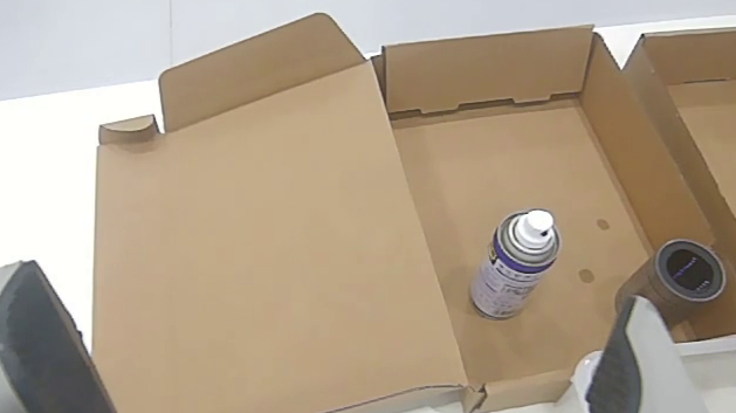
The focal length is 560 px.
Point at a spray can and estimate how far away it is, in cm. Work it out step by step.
Location: (510, 266)
Edge pixels: (492, 246), (540, 281)
Span in the image = sqrt((540 - 492)^2 + (281 - 246)^2) = 59 px
True span: about 4.2 cm
Distance = focal length * true span / span in the image = 560 * 4.2 / 59 = 39.9 cm
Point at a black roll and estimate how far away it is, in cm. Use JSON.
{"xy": [687, 275], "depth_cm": 41.0}
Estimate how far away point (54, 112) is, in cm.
55.7
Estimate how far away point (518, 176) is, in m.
0.520
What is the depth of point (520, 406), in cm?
41.9
